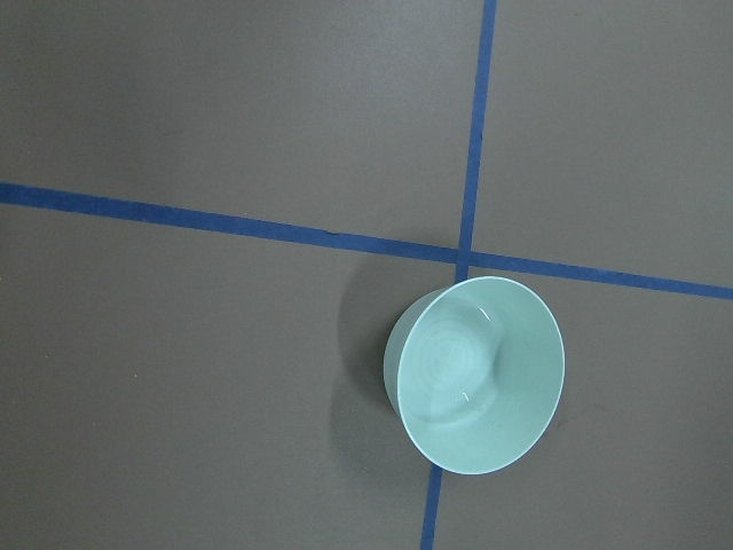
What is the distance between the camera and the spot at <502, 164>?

About 14.4 inches.

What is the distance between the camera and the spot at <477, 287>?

About 12.8 inches.

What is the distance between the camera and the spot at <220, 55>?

About 11.5 inches.

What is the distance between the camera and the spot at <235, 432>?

About 12.2 inches.

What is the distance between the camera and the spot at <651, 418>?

About 17.1 inches.

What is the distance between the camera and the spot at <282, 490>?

About 12.6 inches.

